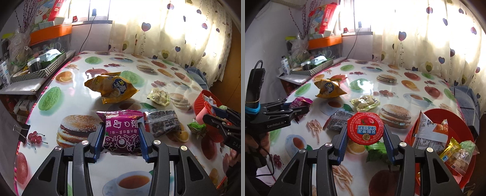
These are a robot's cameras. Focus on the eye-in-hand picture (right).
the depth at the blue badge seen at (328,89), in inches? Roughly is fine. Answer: The blue badge seen at (328,89) appears at a camera distance of 11 inches.
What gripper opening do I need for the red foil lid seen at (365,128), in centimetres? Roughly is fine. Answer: The real width of the red foil lid seen at (365,128) is roughly 4 centimetres.
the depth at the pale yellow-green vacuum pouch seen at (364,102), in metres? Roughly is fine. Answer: The depth of the pale yellow-green vacuum pouch seen at (364,102) is 0.25 metres.
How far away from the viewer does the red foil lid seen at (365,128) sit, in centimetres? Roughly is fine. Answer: The depth of the red foil lid seen at (365,128) is 10 centimetres.
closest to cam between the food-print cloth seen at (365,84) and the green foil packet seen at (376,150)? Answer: Out of the food-print cloth seen at (365,84) and the green foil packet seen at (376,150), closest to the camera is the green foil packet.
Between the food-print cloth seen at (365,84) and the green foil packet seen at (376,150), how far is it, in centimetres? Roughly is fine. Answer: The green foil packet seen at (376,150) and the food-print cloth seen at (365,84) are 27 centimetres apart.
